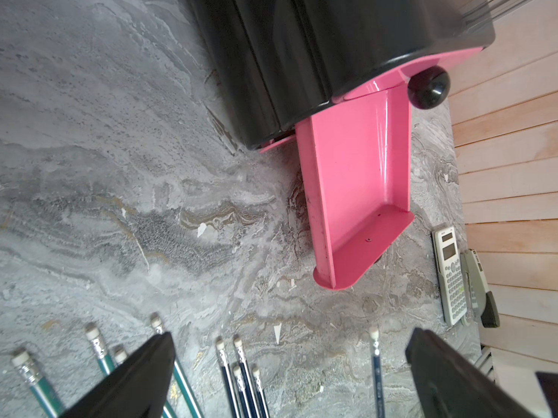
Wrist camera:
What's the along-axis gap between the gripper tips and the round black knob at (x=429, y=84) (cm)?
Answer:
14.5
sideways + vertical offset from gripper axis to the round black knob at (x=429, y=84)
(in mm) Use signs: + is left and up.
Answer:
[-105, 73]
